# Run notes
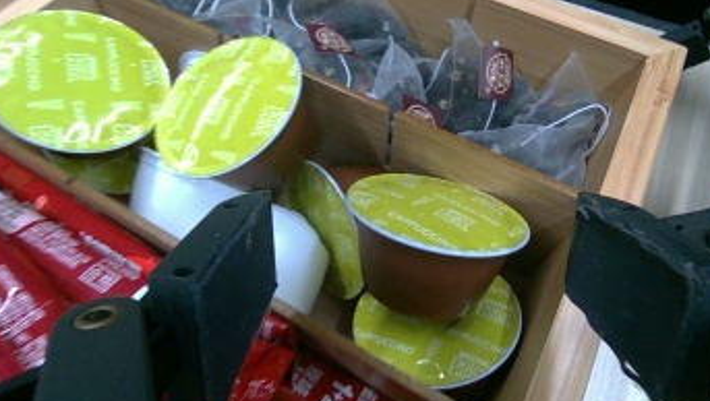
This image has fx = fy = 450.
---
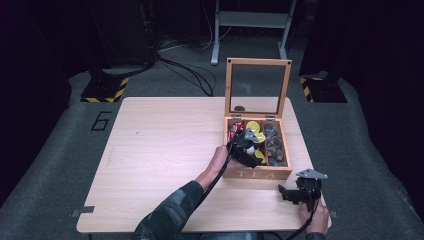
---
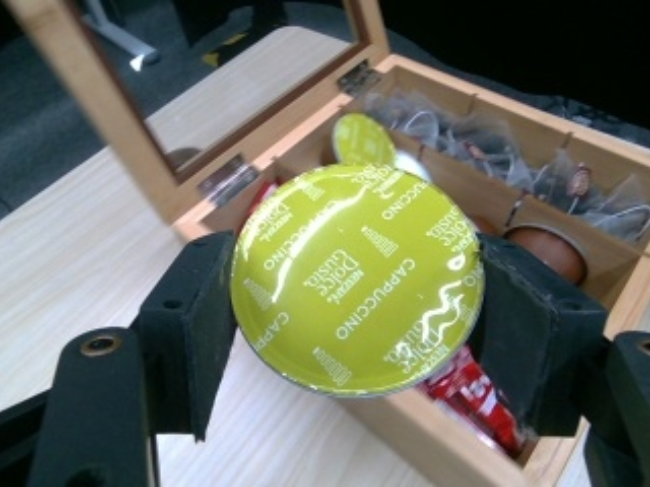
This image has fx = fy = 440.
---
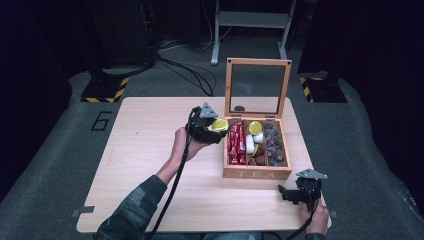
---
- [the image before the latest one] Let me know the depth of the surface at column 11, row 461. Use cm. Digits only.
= 5.9
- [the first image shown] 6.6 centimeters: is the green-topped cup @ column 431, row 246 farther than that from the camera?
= Yes.
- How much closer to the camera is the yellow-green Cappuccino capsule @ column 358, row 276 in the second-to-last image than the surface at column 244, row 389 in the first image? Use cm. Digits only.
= 2.7
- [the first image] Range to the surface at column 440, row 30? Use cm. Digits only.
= 18.9
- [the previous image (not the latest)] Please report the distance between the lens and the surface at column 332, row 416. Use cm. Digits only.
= 26.4
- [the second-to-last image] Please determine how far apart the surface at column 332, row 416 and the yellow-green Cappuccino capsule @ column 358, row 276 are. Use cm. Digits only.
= 20.4
